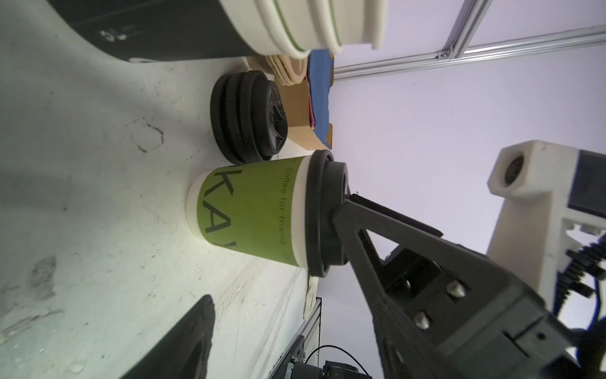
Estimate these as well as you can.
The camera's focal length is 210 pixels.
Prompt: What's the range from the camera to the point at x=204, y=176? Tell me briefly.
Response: The range from the camera to the point at x=204, y=176 is 17.7 centimeters.

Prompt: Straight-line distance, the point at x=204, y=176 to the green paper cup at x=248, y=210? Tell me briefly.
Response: distance from the point at x=204, y=176 to the green paper cup at x=248, y=210 is roughly 6.1 centimeters

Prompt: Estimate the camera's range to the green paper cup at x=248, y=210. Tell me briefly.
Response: The distance between the lens and the green paper cup at x=248, y=210 is 14.3 centimeters.

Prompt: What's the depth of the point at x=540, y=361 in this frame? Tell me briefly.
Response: The z-distance from the camera to the point at x=540, y=361 is 9.7 centimeters.

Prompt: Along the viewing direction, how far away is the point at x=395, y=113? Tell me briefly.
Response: The point at x=395, y=113 has a depth from the camera of 70.8 centimeters.

